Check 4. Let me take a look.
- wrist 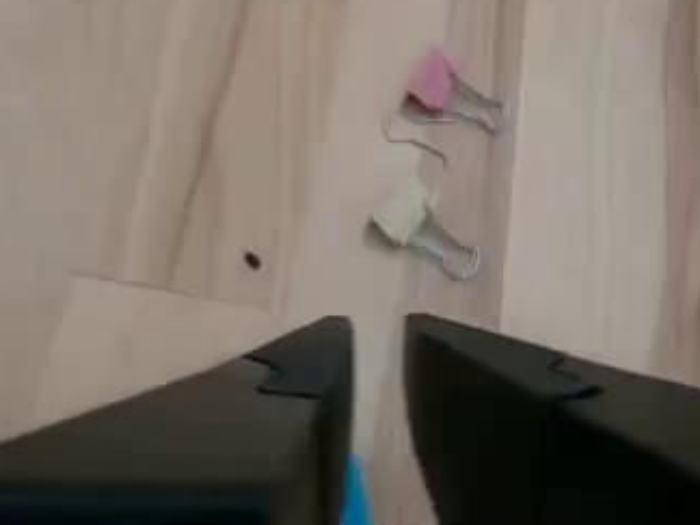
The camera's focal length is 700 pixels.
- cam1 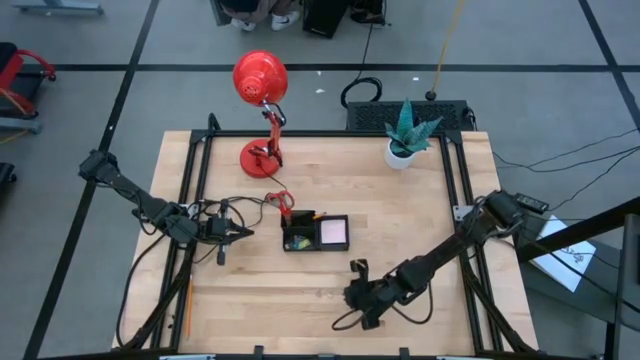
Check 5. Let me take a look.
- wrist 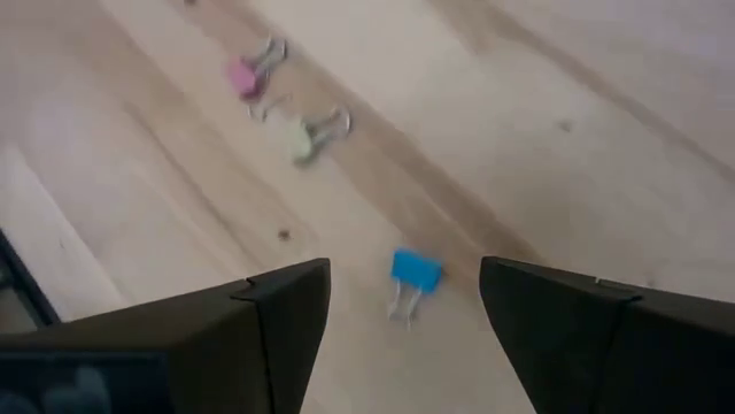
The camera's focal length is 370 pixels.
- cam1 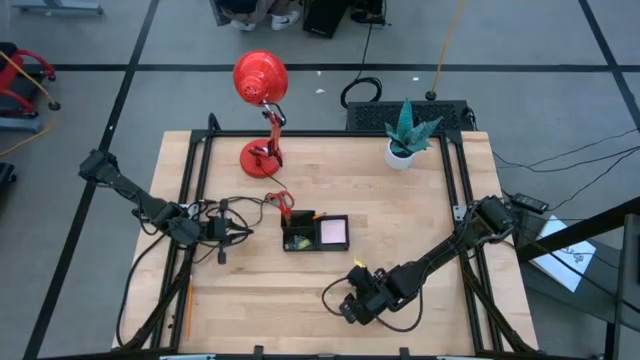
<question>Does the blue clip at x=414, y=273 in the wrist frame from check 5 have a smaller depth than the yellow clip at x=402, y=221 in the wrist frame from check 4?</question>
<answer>yes</answer>
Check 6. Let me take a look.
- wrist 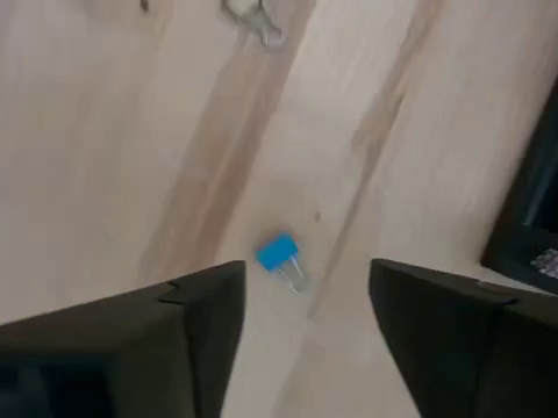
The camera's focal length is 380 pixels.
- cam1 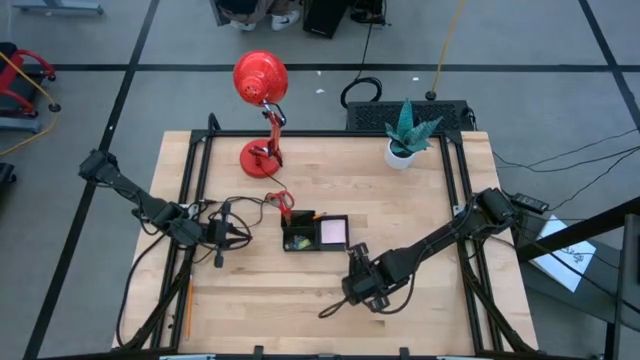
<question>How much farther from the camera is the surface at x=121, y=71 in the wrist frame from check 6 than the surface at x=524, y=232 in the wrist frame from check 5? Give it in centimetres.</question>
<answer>2.2 cm</answer>
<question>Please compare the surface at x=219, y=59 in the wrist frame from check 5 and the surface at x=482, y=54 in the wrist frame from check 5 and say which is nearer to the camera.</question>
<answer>the surface at x=482, y=54 in the wrist frame from check 5</answer>
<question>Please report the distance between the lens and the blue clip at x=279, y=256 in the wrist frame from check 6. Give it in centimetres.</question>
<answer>approximately 15.0 cm</answer>
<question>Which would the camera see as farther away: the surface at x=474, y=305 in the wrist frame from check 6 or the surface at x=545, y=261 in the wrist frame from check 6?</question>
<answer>the surface at x=545, y=261 in the wrist frame from check 6</answer>
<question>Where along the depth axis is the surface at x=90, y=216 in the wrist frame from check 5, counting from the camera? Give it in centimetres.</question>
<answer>approximately 17.8 cm</answer>
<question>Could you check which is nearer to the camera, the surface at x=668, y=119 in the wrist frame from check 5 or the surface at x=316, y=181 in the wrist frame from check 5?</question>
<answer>the surface at x=668, y=119 in the wrist frame from check 5</answer>
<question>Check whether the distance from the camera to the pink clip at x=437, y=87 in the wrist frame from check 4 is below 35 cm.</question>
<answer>yes</answer>
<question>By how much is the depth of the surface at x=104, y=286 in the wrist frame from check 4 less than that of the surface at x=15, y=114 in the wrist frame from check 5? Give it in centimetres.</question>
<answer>4.7 cm</answer>
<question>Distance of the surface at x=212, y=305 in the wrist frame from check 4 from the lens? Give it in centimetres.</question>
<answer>approximately 14.9 cm</answer>
